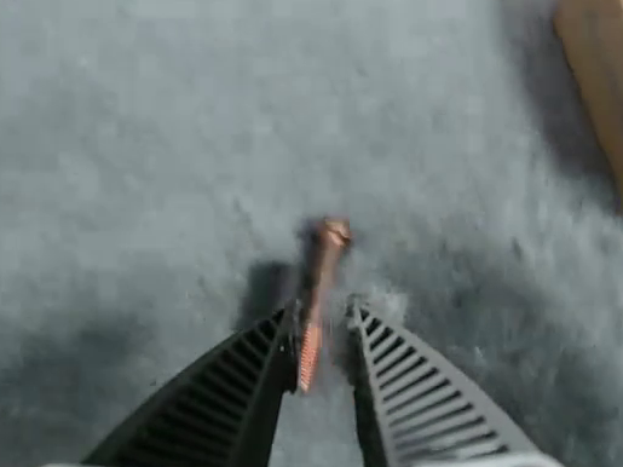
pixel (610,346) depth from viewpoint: 22.2 cm
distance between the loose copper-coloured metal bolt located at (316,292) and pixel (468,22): 19.4 cm
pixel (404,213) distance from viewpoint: 25.2 cm
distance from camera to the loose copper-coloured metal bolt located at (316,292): 22.6 cm
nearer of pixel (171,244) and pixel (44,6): pixel (171,244)
